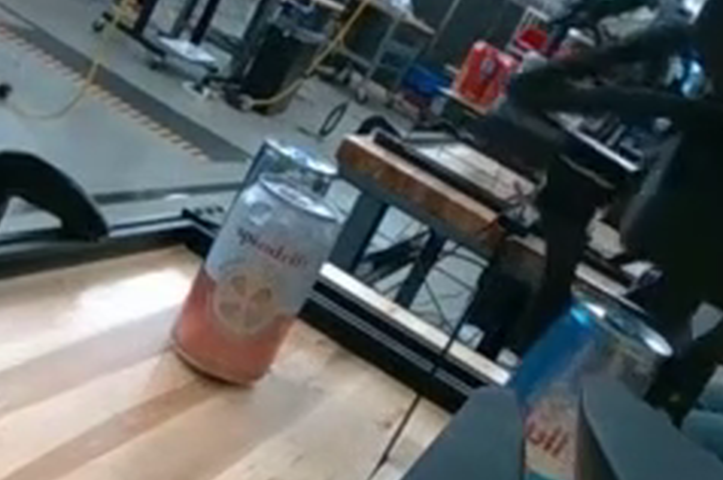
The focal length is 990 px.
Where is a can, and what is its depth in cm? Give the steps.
Location: (259, 271)
Edge pixels: (209, 375), (300, 187)
Span in the image = √((300 - 209)² + (375 - 187)²) = 209 px
True span ≈ 12.9 cm
Distance from the camera = focal length × true span / span in the image = 990 × 12.9 / 209 = 61.1 cm
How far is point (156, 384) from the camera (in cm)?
56.6
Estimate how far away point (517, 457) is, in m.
0.086
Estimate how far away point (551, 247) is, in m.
0.413
